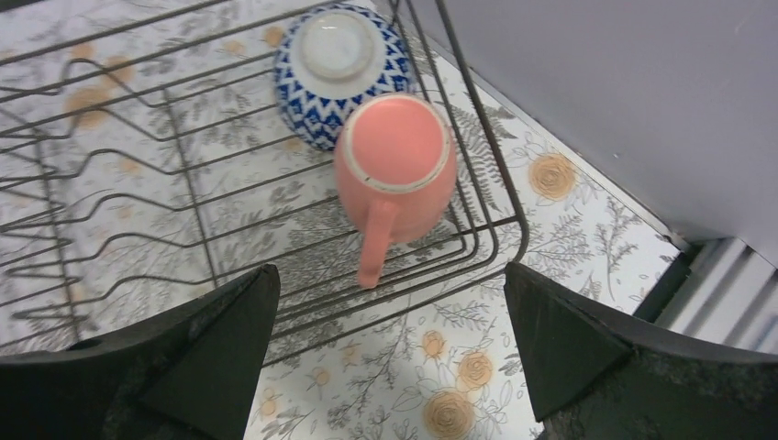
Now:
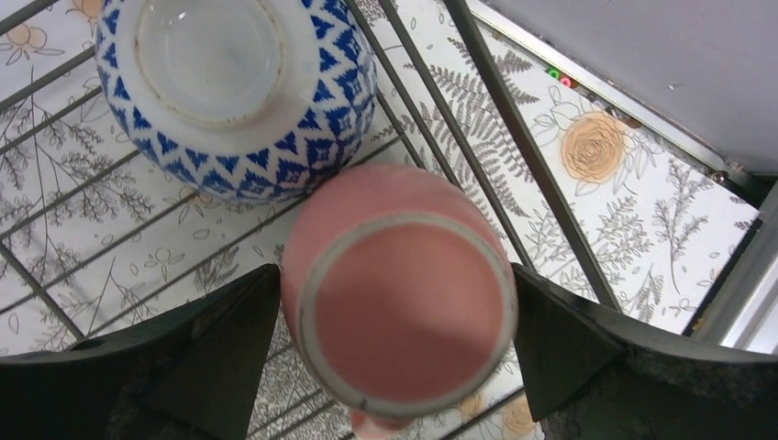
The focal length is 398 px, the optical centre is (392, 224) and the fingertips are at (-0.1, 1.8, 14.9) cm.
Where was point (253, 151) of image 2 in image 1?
[339, 99]
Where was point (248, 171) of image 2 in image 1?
[332, 110]
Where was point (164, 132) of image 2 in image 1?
[299, 79]
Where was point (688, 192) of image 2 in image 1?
[622, 223]
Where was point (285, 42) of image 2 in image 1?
[371, 48]
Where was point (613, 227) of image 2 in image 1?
[563, 234]
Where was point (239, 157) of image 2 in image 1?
[331, 100]
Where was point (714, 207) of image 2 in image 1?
[642, 239]
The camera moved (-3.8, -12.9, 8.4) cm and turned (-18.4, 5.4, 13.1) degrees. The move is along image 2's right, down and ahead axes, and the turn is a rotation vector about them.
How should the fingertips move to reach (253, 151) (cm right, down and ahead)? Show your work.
In image 1: (339, 99)
Lens distortion: small
Without the rotation = (339, 99) rotated by (18.4, -5.4, -13.1) degrees = (239, -43)
Disparity in y = -43 − 151 = -194 px
Pixels from centre = -43 − 224 = -267 px
Depth = (focal length × move down − pixels from centre × move ahead) / disparity = (398 × (-12.9) − (-267) × 8.4) / (-194) = (-5134.2 − (-2242.8)) / (-194) = -2891.4 / (-194) = 14.9 cm
Right of the camera = (x − centre x) × depth / focal length = (253 − 392) × 14.9 / 398 = -5.2 cm
Down from the camera = (y − centre y) × depth / focal length = (151 − 224) × 14.9 / 398 = -2.7 cm
Offset = (right, down, depth) − fingertips = (-5.2, -2.7, 14.9) − (-0.1, 1.8, 14.9) = (-5.1, -4.5, 0.0) cm
Would closing now pinch that exact spot? no
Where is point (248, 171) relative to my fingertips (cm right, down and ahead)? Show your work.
In image 1: (332, 110)
Lens distortion: small
Without the rotation = (332, 110) rotated by (18.4, -5.4, -13.1) degrees = (235, -26)
Disparity in y = -26 − 171 = -197 px
Pixels from centre = -26 − 224 = -250 px
Depth = (focal length × move down − pixels from centre × move ahead) / disparity = (398 × (-12.9) − (-250) × 8.4) / (-197) = (-5134.2 − (-2100)) / (-197) = -3034.2 / (-197) = 15.4 cm
Right of the camera = (x − centre x) × depth / focal length = (248 − 392) × 15.4 / 398 = -5.6 cm
Down from the camera = (y − centre y) × depth / focal length = (171 − 224) × 15.4 / 398 = -2.1 cm
Offset = (right, down, depth) − fingertips = (-5.6, -2.1, 15.4) − (-0.1, 1.8, 14.9) = (-5.5, -3.9, 0.5) cm
Would closing now pinch that exact spot? no
